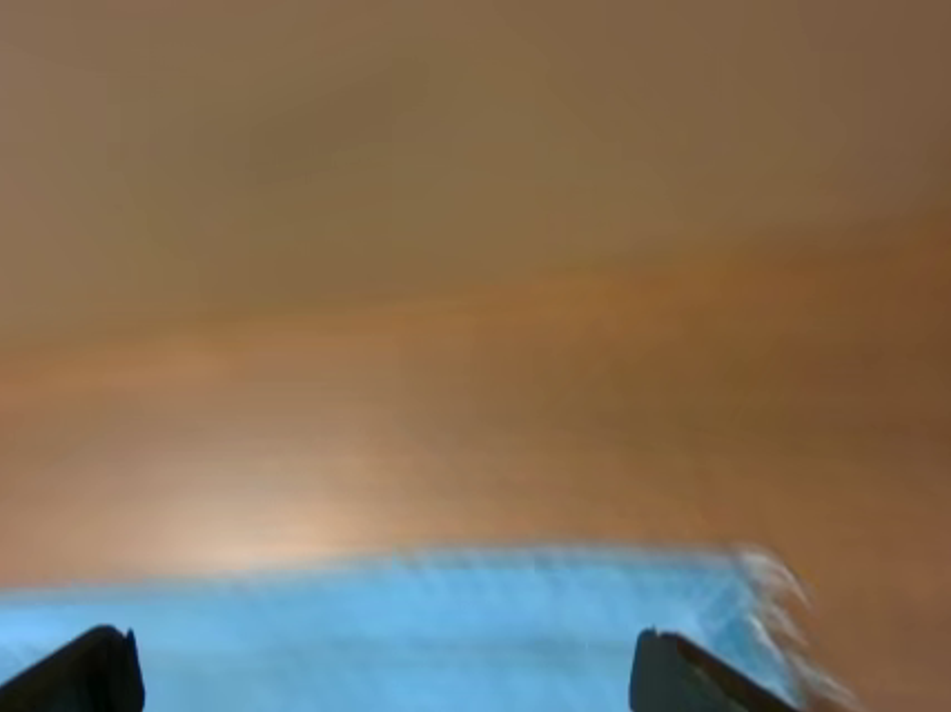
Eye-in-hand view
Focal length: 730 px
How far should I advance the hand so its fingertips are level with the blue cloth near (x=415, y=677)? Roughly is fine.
That'd be 9 in.
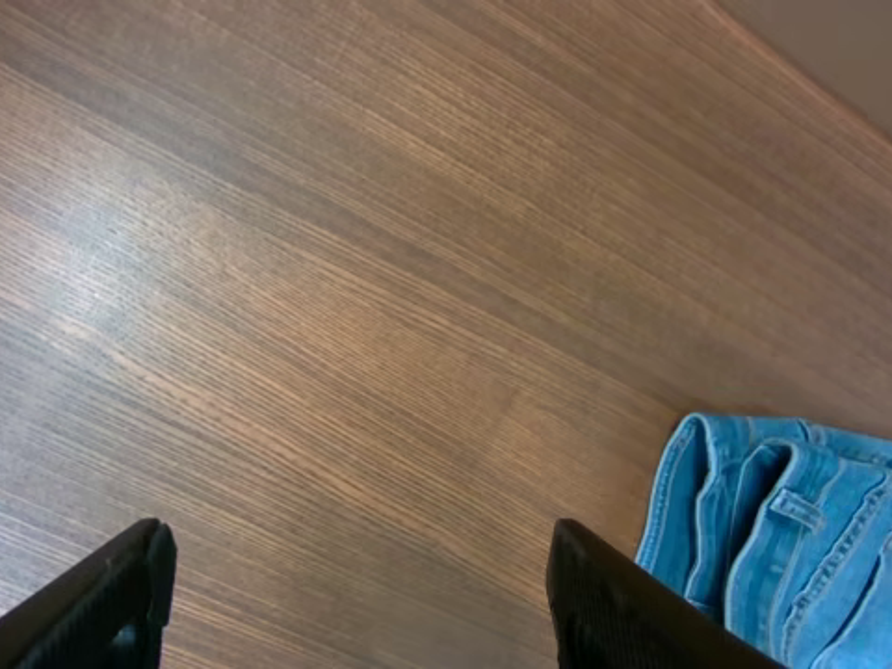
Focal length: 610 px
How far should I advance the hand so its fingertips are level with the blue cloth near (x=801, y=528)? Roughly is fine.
That'd be 8 in.
